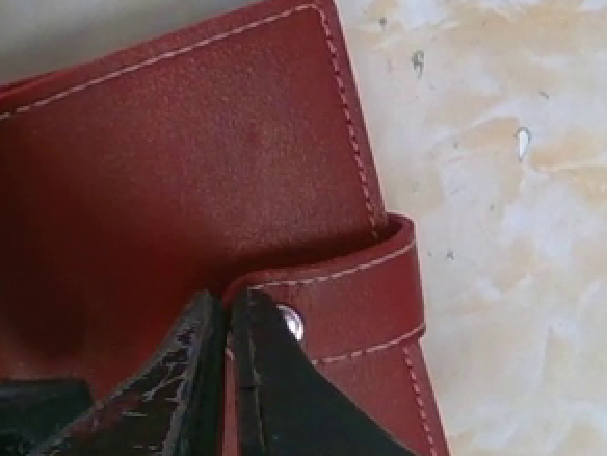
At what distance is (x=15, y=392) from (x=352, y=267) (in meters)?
0.061

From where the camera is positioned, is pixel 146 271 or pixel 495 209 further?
pixel 495 209

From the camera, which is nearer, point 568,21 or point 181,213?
point 181,213

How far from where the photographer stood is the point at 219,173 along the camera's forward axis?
5.93 inches

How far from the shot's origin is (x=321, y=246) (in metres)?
0.161

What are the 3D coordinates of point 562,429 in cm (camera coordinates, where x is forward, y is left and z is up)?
(21.4, -6.0, -4.6)

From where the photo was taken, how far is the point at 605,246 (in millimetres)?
203

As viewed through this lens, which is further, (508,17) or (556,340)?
(556,340)

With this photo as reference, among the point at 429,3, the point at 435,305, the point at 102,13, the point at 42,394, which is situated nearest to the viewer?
the point at 42,394

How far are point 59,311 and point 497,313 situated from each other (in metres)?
0.096

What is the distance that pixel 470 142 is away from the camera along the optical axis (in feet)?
0.601

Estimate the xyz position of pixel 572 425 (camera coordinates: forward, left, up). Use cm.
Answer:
(21.5, -6.2, -4.6)

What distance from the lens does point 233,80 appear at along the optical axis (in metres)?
0.148

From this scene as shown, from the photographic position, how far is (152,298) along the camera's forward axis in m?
0.152

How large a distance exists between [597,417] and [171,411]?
0.150 metres

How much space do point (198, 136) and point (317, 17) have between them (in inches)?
1.12

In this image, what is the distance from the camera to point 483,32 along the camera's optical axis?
0.580 ft

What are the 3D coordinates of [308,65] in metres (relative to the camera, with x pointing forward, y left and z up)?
(0.152, -0.001, 0.028)

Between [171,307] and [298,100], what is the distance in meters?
0.041

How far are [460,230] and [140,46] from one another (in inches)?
3.14

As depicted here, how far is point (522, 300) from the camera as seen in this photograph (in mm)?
199

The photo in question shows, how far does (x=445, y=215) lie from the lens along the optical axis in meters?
0.186

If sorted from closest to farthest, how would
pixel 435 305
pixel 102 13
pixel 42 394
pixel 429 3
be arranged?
pixel 42 394
pixel 102 13
pixel 429 3
pixel 435 305
